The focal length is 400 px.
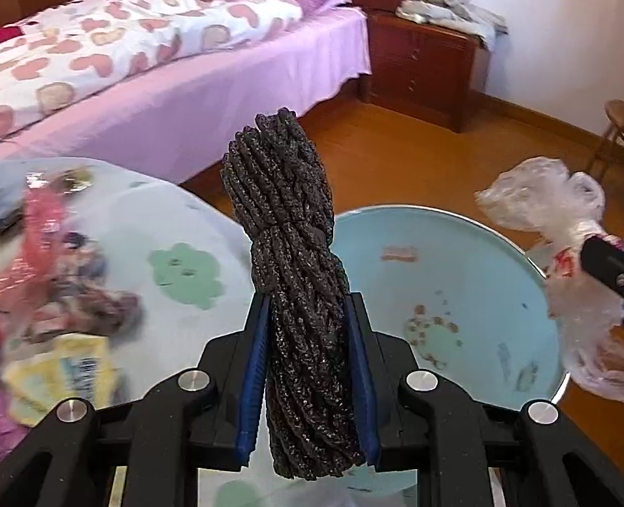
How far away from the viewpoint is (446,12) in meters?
1.489

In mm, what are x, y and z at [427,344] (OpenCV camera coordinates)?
(128, 104, 432)

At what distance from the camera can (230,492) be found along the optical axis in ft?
0.543

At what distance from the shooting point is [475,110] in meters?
1.830

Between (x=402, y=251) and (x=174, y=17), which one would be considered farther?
(x=174, y=17)

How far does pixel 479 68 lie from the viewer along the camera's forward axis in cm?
160.5

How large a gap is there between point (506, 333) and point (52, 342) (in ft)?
1.149

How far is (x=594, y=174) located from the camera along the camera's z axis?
1.496 meters

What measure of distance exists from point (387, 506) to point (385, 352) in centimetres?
36.5

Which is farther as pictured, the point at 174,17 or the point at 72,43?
the point at 174,17

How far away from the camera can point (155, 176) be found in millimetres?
1068

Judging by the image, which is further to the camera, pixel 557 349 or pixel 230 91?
pixel 230 91

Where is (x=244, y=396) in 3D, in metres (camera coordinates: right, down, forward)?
(-0.014, 0.029, 0.078)

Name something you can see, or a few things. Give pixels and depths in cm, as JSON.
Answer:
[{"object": "nightstand", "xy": [424, 65], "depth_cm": 163.3}, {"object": "bed", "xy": [149, 58], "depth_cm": 99.6}, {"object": "pale blue basin", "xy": [476, 300], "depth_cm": 36.5}]

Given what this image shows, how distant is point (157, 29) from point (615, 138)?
1795 millimetres

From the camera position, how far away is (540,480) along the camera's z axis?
5.2 centimetres

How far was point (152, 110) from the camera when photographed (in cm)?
96.3

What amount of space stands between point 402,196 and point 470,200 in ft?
0.843
